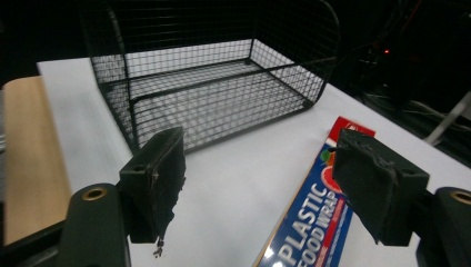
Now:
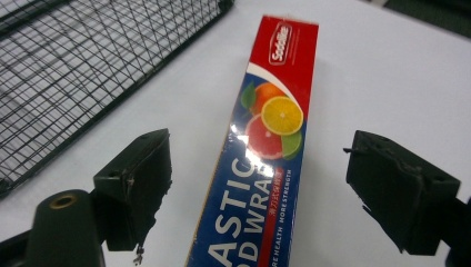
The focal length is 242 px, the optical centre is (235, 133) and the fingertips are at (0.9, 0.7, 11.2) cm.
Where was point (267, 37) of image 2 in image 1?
[340, 128]
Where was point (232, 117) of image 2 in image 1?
[314, 163]
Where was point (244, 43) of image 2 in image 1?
[317, 131]
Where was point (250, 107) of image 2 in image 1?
[326, 161]
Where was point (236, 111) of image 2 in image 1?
[316, 160]
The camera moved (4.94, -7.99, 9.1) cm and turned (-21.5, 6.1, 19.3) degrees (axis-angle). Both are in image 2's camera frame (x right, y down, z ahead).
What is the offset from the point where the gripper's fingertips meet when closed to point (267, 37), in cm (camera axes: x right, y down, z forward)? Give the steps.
Match in image 1: (340, 128)
Lens distortion: small
Corrected for the turn = (340, 128) rotated by (21.5, -6.1, -19.3) degrees = (296, 2)
Parallax in y = 2 - 37 = -35 px
Pixels from centre = 2 - 133 = -131 px
Depth = (focal length × move down - pixels from centre × move ahead) / parallax = (242 × (-7.99) - (-131) × 9.1) / (-35) = (-1933.58 - (-1192.1)) / (-35) = -741.48 / (-35) = 21.2 cm
Right of the camera = (x - centre x) × depth / focal length = (267 - 235) × 21.2 / 242 = 2.8 cm
Down from the camera = (y - centre y) × depth / focal length = (37 - 133) × 21.2 / 242 = -8.4 cm
From the fingertips = (right, down, depth) - fingertips = (2.8, -8.4, 21.2) - (0.9, 0.7, 11.2) = (1.9, -9.1, 10.0) cm
If I closed now, would that point be between the fingertips? no
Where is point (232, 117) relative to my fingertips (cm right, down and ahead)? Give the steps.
Match in image 1: (314, 163)
Lens distortion: small
Corrected for the turn = (314, 163) rotated by (21.5, -6.1, -19.3) degrees = (279, 48)
Parallax in y = 48 - 117 = -69 px
Pixels from centre = 48 - 133 = -85 px
Depth = (focal length × move down - pixels from centre × move ahead) / parallax = (242 × (-7.99) - (-85) × 9.1) / (-69) = (-1933.58 - (-773.5)) / (-69) = -1160.08 / (-69) = 16.8 cm
Right of the camera = (x - centre x) × depth / focal length = (232 - 235) × 16.8 / 242 = -0.2 cm
Down from the camera = (y - centre y) × depth / focal length = (117 - 133) × 16.8 / 242 = -1.1 cm
From the fingertips = (right, down, depth) - fingertips = (-0.2, -1.1, 16.8) - (0.9, 0.7, 11.2) = (-1.1, -1.8, 5.6) cm
If I closed now, would that point be between the fingertips? no
